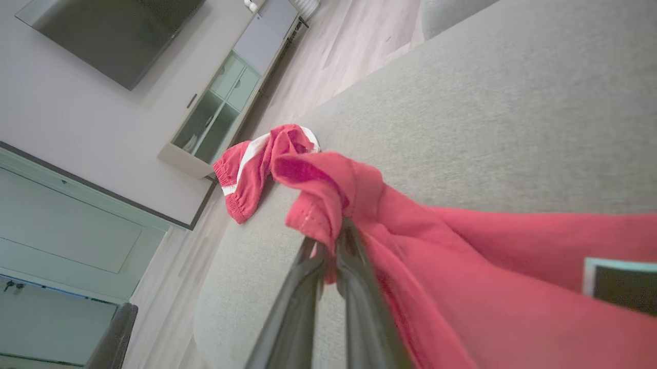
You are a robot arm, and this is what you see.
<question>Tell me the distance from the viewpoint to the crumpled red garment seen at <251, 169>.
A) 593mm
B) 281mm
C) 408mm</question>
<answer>C</answer>
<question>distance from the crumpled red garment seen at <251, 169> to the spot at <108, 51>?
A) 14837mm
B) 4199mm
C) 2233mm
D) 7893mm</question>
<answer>C</answer>
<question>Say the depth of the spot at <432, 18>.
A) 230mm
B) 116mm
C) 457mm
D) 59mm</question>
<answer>C</answer>
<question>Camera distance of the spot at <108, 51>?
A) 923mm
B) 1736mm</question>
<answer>B</answer>
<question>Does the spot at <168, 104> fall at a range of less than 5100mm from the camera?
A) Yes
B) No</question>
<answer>A</answer>
